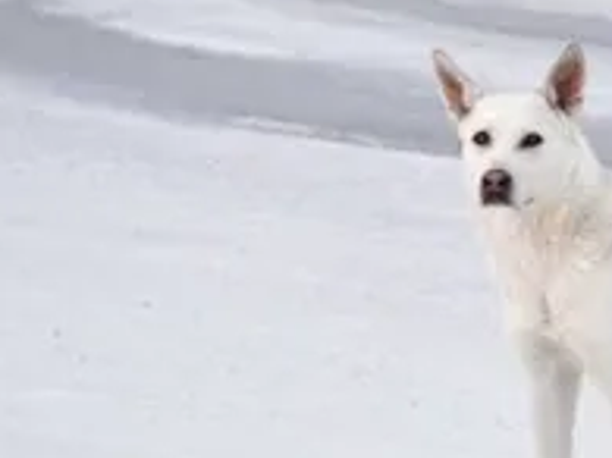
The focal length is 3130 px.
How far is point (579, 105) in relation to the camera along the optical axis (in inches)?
241

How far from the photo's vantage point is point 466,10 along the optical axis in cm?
1589

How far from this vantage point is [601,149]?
11530 millimetres

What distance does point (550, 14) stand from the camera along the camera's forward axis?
15.8 meters

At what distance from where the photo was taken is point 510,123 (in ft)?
19.8

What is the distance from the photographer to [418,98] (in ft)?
41.5
